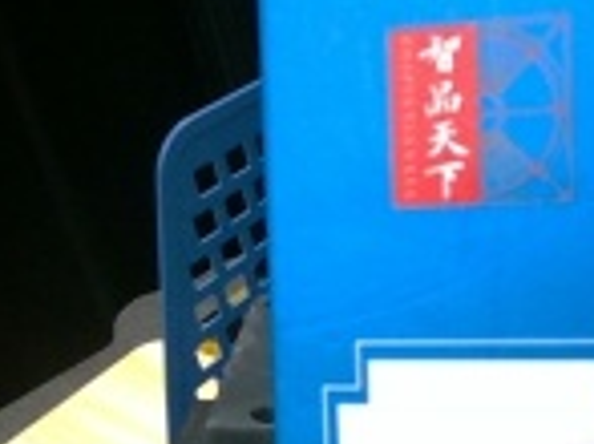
depth to the point at column 103, row 405 (inches):
26.7
sensor-to-point at column 337, row 203 distance (inches):
2.7
camera-to-point at column 220, row 215 distance (inches):
15.1
